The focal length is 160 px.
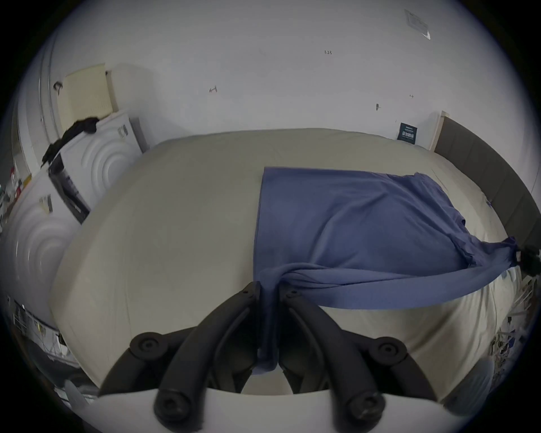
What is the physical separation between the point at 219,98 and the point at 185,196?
2.328 ft

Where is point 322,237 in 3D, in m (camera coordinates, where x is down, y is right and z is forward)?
(0.032, 0.084, 0.249)

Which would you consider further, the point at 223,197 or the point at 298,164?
the point at 298,164

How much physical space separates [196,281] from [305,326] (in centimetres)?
22.1

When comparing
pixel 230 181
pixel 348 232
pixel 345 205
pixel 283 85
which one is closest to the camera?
pixel 348 232

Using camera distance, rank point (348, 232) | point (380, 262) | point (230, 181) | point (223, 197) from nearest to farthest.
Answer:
point (380, 262), point (348, 232), point (223, 197), point (230, 181)

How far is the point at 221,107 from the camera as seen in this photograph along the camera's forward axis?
0.758m

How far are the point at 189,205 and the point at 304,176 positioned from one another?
0.287 meters

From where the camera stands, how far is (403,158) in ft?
1.709

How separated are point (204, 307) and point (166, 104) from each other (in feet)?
3.742

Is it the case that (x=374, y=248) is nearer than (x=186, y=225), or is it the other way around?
(x=374, y=248)

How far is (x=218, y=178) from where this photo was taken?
42.6cm

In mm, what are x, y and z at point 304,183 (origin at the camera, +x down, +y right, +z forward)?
(-76, 75, 350)

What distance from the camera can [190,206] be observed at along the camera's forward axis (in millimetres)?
352

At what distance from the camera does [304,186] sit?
342mm

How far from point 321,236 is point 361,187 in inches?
6.86

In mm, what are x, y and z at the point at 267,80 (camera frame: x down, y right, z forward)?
(-728, -17, 647)

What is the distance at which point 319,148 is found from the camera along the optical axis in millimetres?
548

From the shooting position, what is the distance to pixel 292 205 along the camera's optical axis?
30.7cm

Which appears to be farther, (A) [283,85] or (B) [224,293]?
(A) [283,85]

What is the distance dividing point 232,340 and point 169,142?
1.052 meters

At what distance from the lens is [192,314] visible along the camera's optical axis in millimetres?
190

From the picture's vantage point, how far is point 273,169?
0.415 metres
